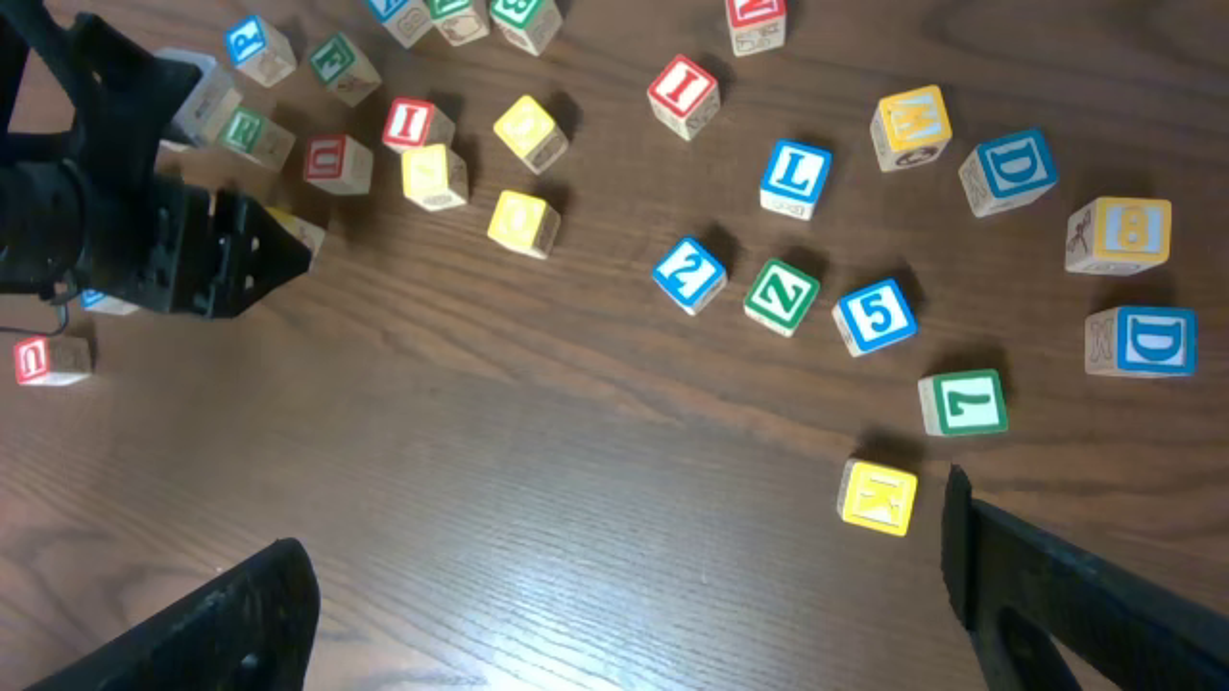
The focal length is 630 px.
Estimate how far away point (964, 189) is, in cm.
33.7
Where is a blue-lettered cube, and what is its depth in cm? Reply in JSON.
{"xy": [688, 275], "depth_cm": 33.8}
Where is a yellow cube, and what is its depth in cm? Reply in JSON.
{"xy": [876, 496], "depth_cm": 30.4}
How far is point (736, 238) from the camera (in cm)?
36.5
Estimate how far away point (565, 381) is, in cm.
38.0
